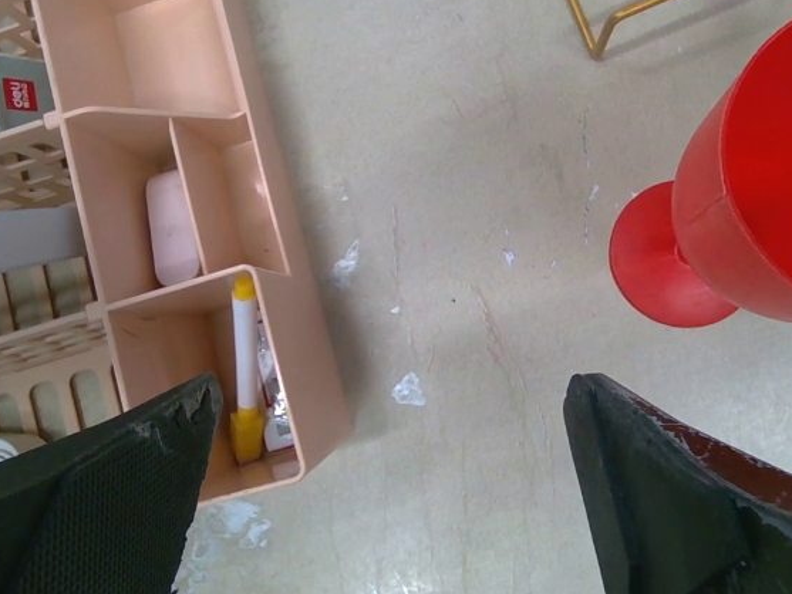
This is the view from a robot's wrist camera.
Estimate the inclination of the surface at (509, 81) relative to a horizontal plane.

0°

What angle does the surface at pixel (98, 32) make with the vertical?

1°

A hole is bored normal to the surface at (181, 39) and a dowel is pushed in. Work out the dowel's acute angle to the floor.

88°

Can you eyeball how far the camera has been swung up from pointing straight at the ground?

9°

